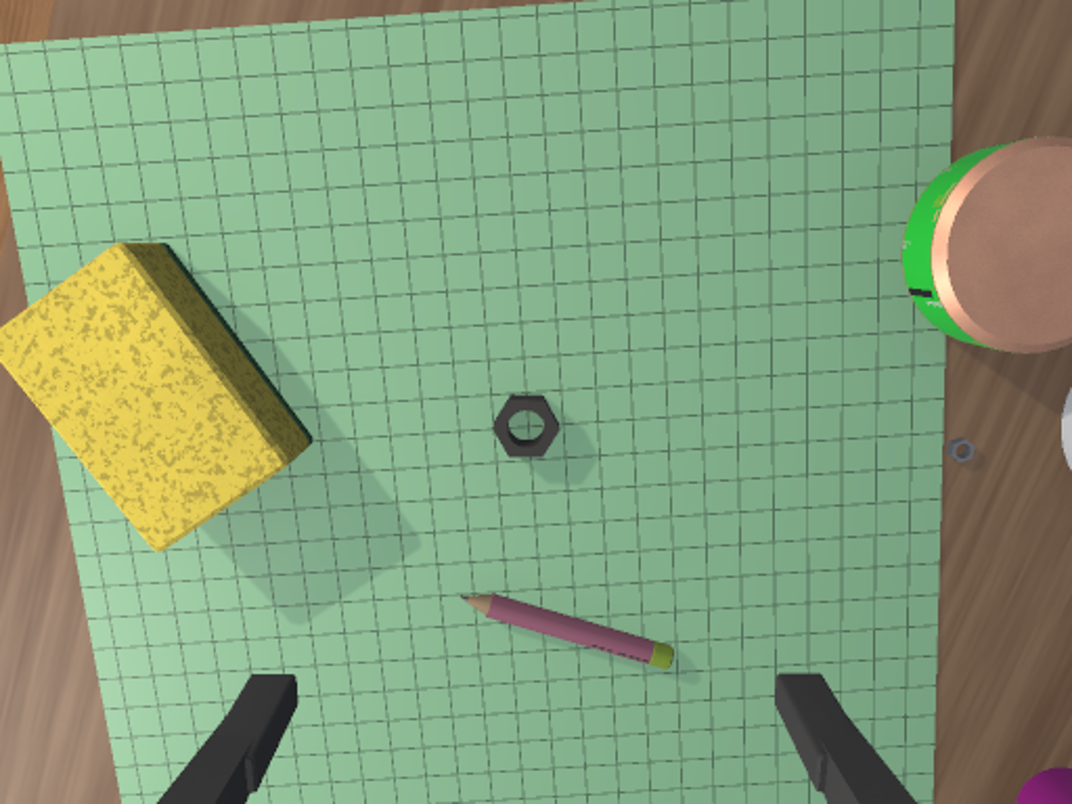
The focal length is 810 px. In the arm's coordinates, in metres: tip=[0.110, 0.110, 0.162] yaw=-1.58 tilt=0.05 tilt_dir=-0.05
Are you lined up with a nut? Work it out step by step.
Nut: at (518, 444)
Where the gripper would land: (534, 433)
Offset right in the image: about -0.007 m
Offset up in the image: about -0.002 m
Image right, in the arm's axes = (cos(yaw), sin(yaw)) = (cos(-1.58), sin(-1.58)) = (-0.009, -1.000)
Image up, in the arm's axes = (-sin(yaw), cos(yaw)) = (1.000, -0.009)
Move = offset right * image right + offset up * image up = -0.007 * (-0.009, -1.000) + (-0.002) * (1.000, -0.009) = (-0.002, 0.007) m
New position = tip + move = (0.110, 0.110) + (-0.002, 0.007) = (0.108, 0.117) m
Distance to move = sqrt((-0.002)^2 + 0.007^2) = 0.007 m
Lined up (within 0.02 m)? 0.007 < 0.02, so yes
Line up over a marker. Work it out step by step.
Marker: at (572, 629)
Where the gripper would land: (534, 433)
Offset right in the image: about 0.018 m
Offset up in the image: about -0.090 m
Image right, in the arm's axes = (cos(yaw), sin(yaw)) = (cos(-1.58), sin(-1.58)) = (-0.009, -1.000)
Image up, in the arm's axes = (-sin(yaw), cos(yaw)) = (1.000, -0.009)
Move = offset right * image right + offset up * image up = 0.018 * (-0.009, -1.000) + (-0.090) * (1.000, -0.009) = (-0.090, -0.017) m
New position = tip + move = (0.110, 0.110) + (-0.090, -0.017) = (0.020, 0.093) m
Distance to move = sqrt((-0.090)^2 + (-0.017)^2) = 0.092 m
Lined up to begin with (within 0.02 m)? 0.092 >= 0.02, so no
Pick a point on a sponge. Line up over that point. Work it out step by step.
Sponge: at (151, 390)
Where the gripper would land: (534, 433)
Offset right in the image: about -0.152 m
Offset up in the image: about 0.028 m
Image right, in the arm's axes = (cos(yaw), sin(yaw)) = (cos(-1.58), sin(-1.58)) = (-0.009, -1.000)
Image up, in the arm's axes = (-sin(yaw), cos(yaw)) = (1.000, -0.009)
Move = offset right * image right + offset up * image up = -0.152 * (-0.009, -1.000) + 0.028 * (1.000, -0.009) = (0.029, 0.152) m
New position = tip + move = (0.110, 0.110) + (0.029, 0.152) = (0.139, 0.262) m
Distance to move = sqrt(0.029^2 + 0.152^2) = 0.155 m
Lined up to begin with (within 0.02 m)? 0.155 >= 0.02, so no
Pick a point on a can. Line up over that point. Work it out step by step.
Can: at (997, 248)
Where the gripper would land: (534, 433)
Offset right in the image: about 0.182 m
Offset up in the image: about 0.084 m
Image right, in the arm's axes = (cos(yaw), sin(yaw)) = (cos(-1.58), sin(-1.58)) = (-0.009, -1.000)
Image up, in the arm's axes = (-sin(yaw), cos(yaw)) = (1.000, -0.009)
Move = offset right * image right + offset up * image up = 0.182 * (-0.009, -1.000) + 0.084 * (1.000, -0.009) = (0.082, -0.183) m
New position = tip + move = (0.110, 0.110) + (0.082, -0.183) = (0.192, -0.073) m
Distance to move = sqrt(0.082^2 + (-0.183)^2) = 0.201 m
Lined up to begin with (within 0.02 m)? 0.201 >= 0.02, so no
